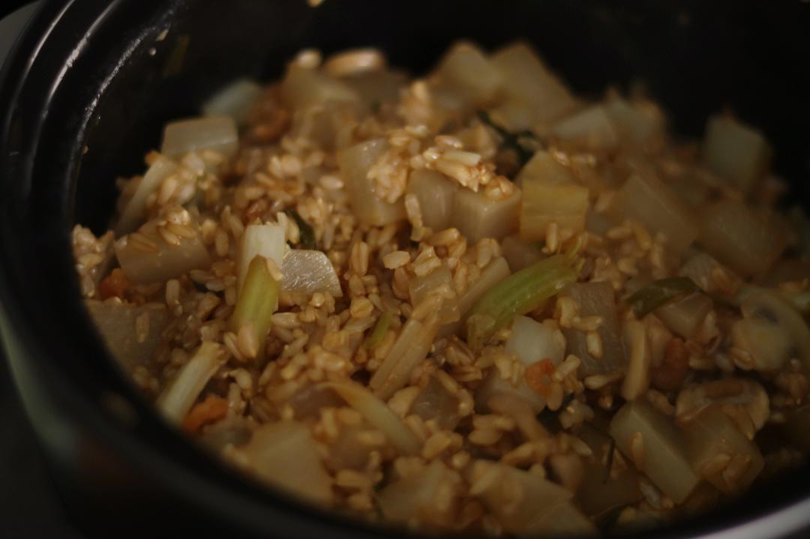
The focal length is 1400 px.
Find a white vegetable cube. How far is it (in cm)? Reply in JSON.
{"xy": [528, 501], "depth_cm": 27.5}
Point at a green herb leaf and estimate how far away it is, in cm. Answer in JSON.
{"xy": [660, 294], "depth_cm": 31.3}
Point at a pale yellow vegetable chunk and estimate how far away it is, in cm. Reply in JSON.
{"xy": [655, 447], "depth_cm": 29.4}
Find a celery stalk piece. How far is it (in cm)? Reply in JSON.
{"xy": [517, 296], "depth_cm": 30.2}
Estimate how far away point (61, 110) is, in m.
0.285
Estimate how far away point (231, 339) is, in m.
0.292
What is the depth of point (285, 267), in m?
0.304
